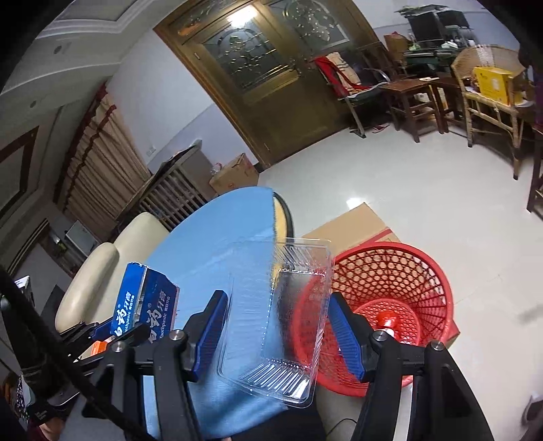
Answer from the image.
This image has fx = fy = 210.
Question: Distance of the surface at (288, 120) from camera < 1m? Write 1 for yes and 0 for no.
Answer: 0

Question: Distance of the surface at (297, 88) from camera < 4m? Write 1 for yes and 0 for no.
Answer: 1

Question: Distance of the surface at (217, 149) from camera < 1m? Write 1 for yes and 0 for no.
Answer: 0

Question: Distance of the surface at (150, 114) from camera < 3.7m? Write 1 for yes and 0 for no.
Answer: 1

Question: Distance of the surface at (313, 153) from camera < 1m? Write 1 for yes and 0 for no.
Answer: 0

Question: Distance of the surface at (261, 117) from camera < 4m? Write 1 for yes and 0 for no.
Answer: 1

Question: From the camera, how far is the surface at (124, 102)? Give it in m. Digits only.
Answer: 1.88

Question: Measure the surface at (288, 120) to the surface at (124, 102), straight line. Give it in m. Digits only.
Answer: 2.40

